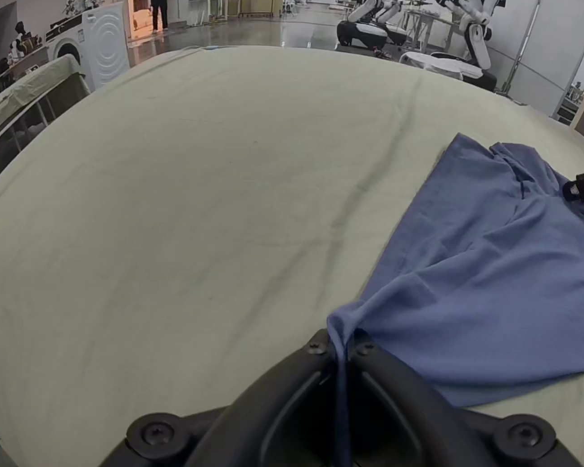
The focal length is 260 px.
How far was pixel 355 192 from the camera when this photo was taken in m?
0.26

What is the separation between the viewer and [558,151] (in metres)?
0.42

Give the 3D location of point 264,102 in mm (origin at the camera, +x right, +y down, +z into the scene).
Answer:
(-56, -231, 419)

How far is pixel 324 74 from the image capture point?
554 millimetres

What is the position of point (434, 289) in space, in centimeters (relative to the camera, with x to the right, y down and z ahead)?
(9.8, 4.1, 15.8)

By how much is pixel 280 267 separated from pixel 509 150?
0.43 metres

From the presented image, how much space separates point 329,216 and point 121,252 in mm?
208

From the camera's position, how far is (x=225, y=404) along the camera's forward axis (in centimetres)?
14.0

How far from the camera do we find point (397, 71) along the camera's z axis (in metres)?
0.65

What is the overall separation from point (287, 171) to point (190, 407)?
0.25 m

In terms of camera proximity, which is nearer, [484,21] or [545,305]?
[545,305]

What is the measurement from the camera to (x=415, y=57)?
3.266 ft

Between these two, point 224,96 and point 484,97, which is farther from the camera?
point 484,97

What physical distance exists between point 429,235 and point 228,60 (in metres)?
0.75

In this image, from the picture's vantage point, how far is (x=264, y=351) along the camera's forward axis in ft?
0.54

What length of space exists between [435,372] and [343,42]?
386.7 centimetres

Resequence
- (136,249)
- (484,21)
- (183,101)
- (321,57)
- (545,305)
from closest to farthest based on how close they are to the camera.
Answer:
1. (545,305)
2. (136,249)
3. (183,101)
4. (321,57)
5. (484,21)

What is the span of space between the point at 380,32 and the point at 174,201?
3.78 m

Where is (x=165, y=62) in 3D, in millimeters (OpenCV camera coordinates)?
(-468, -569, 696)

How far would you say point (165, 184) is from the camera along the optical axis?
0.28 m

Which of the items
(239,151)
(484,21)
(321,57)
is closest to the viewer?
(239,151)

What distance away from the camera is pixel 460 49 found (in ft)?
9.35

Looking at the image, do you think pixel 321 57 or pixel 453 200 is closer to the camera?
pixel 453 200
